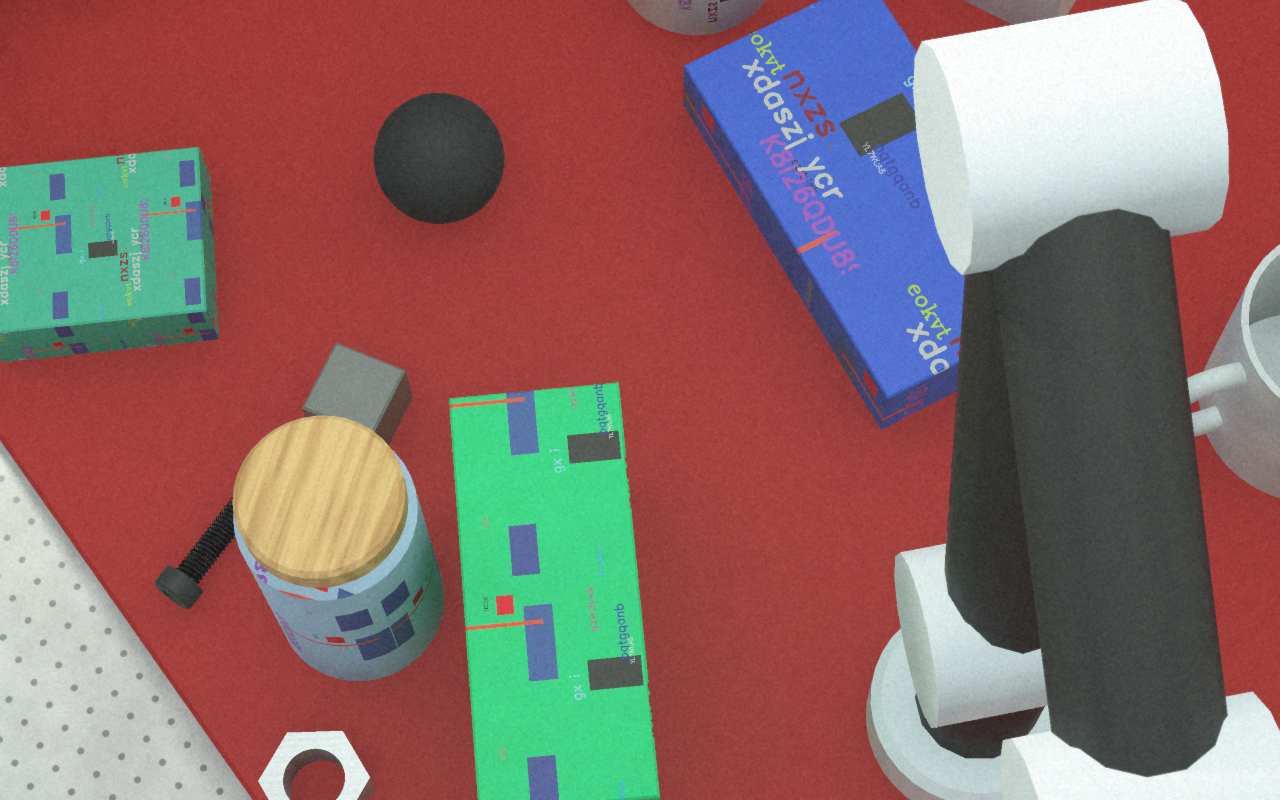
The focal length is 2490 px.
Input: Distance, the mug at pixel 1245,384 to the jar at pixel 339,547 (millimetres)? Reply in plain English.
Output: Close to 366 mm.
Input: How far does the ball at pixel 439,158 sit from the cube at pixel 360,391 (millimetres)? Reply in plain English.
Output: Somewhere around 105 mm.
Input: How far off is the jar at pixel 339,547 from whoever took this picture (millimetres)? Reply in plain English.
Output: I'd say 899 mm.
